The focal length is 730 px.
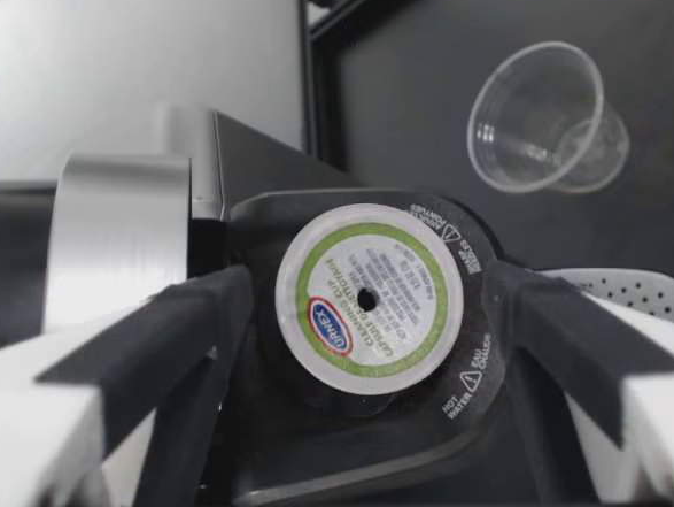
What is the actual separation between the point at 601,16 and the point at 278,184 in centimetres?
32.4

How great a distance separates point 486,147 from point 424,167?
148mm

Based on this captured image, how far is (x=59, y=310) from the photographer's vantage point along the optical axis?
0.595 ft

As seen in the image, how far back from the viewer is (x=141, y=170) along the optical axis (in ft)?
0.667

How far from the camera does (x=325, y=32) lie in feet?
2.569

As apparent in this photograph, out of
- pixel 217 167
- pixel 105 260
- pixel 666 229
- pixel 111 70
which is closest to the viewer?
pixel 105 260

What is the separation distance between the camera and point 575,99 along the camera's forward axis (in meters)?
0.504

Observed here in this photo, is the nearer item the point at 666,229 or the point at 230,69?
the point at 666,229

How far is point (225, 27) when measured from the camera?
0.742 meters

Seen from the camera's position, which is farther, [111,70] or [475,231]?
[111,70]

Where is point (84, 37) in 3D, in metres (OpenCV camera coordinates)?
(-0.221, -0.189, 0.647)

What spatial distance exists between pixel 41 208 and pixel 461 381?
0.125 metres

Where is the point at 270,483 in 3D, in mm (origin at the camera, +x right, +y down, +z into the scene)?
(-20, 70, 224)

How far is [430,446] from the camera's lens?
211 millimetres

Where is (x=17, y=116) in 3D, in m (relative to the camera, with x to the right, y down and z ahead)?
(-0.255, -0.110, 0.594)

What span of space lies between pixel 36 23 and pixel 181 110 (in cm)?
36.7

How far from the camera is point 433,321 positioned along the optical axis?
0.659 ft

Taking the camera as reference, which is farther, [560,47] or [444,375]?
[560,47]

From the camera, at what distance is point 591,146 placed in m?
0.470

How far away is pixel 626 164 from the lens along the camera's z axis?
1.600ft

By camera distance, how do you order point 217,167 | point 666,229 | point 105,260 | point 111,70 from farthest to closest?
point 111,70 > point 666,229 > point 217,167 > point 105,260

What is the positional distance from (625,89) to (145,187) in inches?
15.86

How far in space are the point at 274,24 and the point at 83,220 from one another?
63.7 cm
